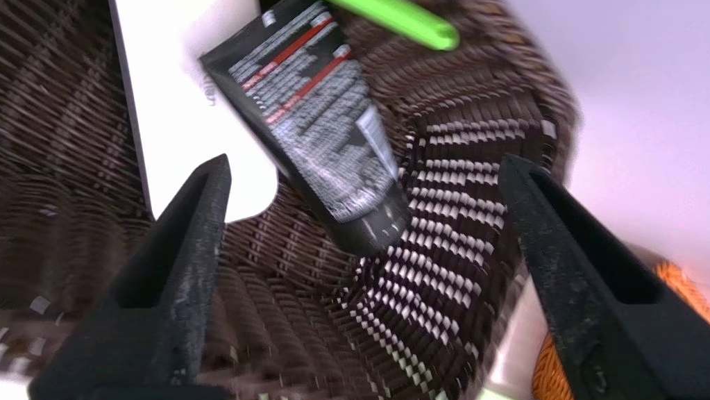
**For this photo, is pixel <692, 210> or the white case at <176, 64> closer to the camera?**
the white case at <176, 64>

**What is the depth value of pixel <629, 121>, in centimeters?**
25.1 cm

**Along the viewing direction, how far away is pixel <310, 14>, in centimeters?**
20.0 cm

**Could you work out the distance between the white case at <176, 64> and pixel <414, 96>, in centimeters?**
15.1 cm

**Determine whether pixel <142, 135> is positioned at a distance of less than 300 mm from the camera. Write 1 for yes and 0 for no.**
1

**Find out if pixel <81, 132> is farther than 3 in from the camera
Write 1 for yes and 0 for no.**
1

